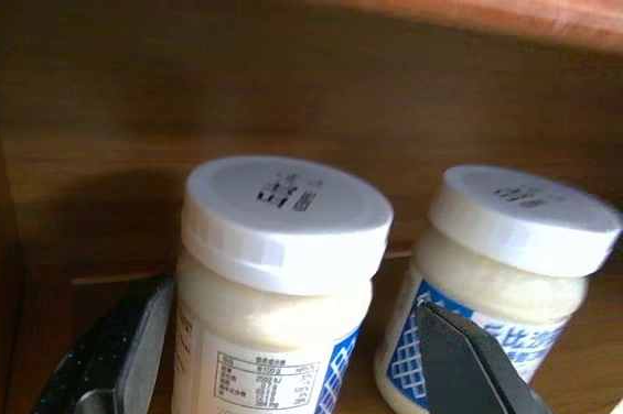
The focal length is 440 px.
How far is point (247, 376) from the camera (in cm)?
12.2
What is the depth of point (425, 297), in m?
0.164
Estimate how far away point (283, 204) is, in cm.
11.8
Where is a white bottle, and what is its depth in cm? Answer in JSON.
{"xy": [286, 236], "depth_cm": 10.3}
